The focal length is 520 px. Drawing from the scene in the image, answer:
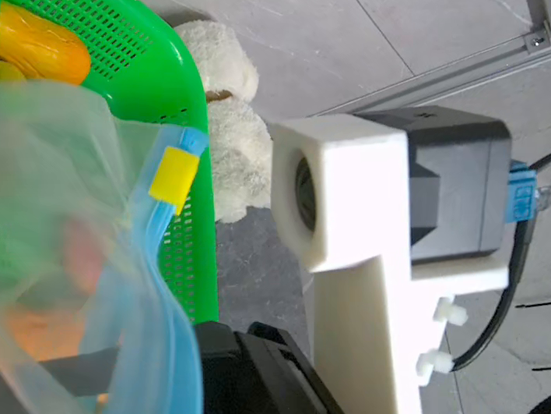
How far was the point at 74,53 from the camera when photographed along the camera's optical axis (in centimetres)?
44.3

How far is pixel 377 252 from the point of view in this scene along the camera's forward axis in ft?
0.423

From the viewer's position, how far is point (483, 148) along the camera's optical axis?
0.136 m

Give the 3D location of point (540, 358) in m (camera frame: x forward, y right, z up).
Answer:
(0.808, 0.329, -0.185)

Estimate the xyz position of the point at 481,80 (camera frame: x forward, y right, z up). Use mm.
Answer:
(886, 290, 178)

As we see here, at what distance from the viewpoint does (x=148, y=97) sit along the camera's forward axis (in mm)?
527

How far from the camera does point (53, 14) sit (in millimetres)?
425

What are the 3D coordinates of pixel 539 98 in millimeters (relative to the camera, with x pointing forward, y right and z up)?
(862, 354, 145)

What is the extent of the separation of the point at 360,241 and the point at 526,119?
815mm

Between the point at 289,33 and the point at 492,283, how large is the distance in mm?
633

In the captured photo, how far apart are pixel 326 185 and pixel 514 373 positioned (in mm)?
783

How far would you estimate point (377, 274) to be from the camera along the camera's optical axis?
0.436 feet

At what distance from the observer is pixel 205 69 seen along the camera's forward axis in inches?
23.79

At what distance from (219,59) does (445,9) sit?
32.4 cm

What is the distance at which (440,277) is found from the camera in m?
0.139

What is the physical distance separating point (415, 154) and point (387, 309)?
0.111ft

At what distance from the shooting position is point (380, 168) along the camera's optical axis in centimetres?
12.5
